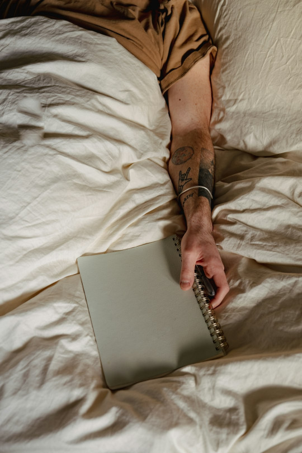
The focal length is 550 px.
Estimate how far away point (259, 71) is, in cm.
108.4
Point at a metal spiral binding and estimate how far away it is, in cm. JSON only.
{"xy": [206, 308], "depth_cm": 93.7}
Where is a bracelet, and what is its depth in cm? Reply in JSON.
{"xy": [195, 187], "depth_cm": 107.3}
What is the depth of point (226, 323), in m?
0.93
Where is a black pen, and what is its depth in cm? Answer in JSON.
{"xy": [205, 281], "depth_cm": 97.4}
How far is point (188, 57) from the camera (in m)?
1.16
